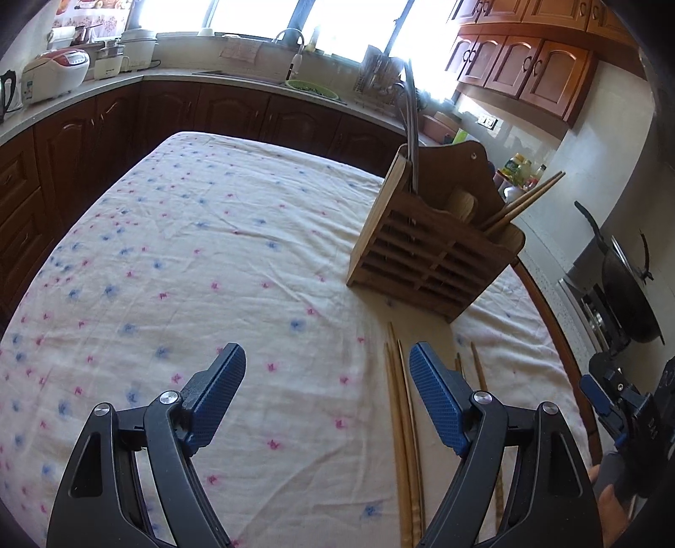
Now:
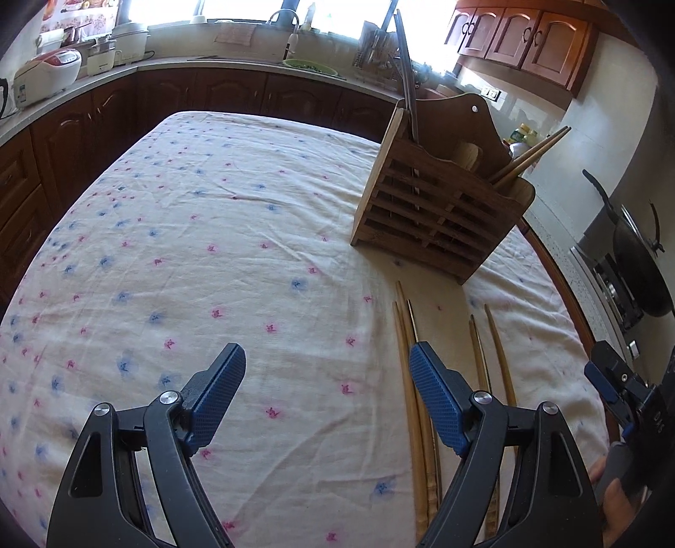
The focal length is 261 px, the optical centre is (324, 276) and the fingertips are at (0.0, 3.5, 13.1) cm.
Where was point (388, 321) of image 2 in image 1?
[379, 362]
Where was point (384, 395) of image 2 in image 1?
[373, 429]
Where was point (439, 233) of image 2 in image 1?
[431, 277]
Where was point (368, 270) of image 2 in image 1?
[362, 312]
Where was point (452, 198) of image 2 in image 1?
[445, 246]
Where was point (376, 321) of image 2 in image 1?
[368, 361]
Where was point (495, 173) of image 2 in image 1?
[488, 218]
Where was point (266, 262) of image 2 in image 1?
[267, 302]
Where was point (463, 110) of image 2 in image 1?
[461, 157]
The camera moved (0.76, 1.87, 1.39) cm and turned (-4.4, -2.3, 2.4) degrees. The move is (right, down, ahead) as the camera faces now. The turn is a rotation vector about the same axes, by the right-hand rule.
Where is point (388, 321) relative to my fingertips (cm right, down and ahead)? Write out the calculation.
In image 1: (379, 362)
Lens distortion: too large to triangulate
Estimated depth ≈ 20.6 cm
Right of the camera ≈ 5.2 cm
Down from the camera ≈ 3.7 cm
Offset = (right, down, depth) - fingertips = (5.2, 3.7, 20.6) - (0.0, 3.5, 13.1) = (5.2, 0.2, 7.5) cm
Between the fingers? no
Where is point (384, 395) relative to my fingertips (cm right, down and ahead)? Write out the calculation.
In image 1: (373, 429)
Lens distortion: too large to triangulate
Estimated depth ≈ 16.3 cm
Right of the camera ≈ 4.1 cm
Down from the camera ≈ 8.2 cm
Offset = (right, down, depth) - fingertips = (4.1, 8.2, 16.3) - (0.0, 3.5, 13.1) = (4.1, 4.7, 3.2) cm
Between the fingers? no
